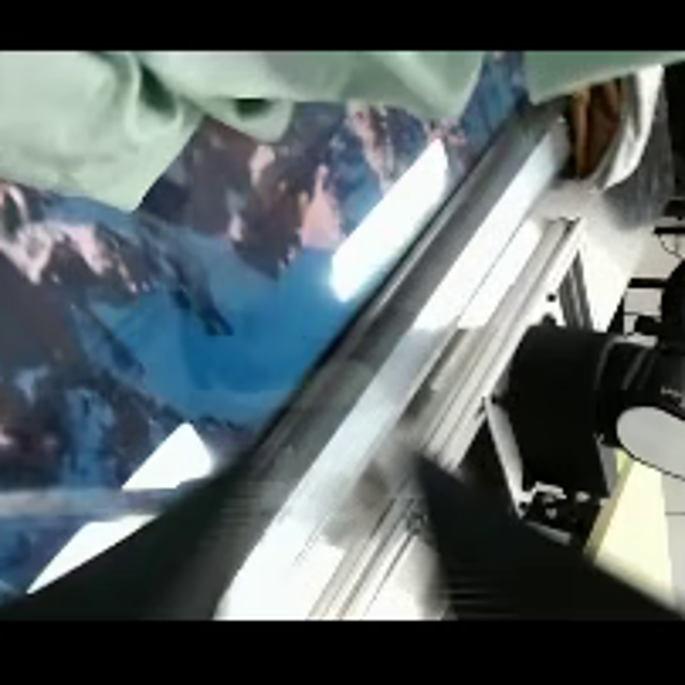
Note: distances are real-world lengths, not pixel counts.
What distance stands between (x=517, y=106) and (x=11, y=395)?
1.601 feet

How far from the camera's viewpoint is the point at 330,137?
1.519ft

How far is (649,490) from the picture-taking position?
1.008 m

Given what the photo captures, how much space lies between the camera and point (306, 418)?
0.485m

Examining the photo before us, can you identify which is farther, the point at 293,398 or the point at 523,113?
the point at 523,113

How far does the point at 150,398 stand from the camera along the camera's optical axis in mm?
377

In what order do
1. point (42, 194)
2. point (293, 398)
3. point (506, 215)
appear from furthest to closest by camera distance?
point (506, 215) → point (293, 398) → point (42, 194)

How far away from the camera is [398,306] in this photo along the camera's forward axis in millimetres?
556

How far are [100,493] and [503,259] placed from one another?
0.424m

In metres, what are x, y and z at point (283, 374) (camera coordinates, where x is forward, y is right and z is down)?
(0.457, -0.033, 0.018)

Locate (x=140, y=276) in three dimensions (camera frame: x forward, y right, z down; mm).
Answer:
(361, -90, -29)

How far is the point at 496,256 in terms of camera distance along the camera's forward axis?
2.157 feet

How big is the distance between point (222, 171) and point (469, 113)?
27.0cm

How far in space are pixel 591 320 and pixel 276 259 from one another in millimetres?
491

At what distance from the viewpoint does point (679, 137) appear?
1.464m

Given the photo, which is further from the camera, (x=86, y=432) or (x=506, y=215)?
(x=506, y=215)

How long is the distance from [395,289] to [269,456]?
15.7 cm

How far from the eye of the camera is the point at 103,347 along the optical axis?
350 mm

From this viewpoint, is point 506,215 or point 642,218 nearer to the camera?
point 506,215

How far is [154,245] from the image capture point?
366 mm

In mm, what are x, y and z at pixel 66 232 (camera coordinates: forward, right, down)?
(327, -111, -44)

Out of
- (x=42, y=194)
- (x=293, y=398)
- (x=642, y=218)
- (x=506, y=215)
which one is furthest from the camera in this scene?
(x=642, y=218)

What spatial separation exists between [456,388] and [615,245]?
0.371m
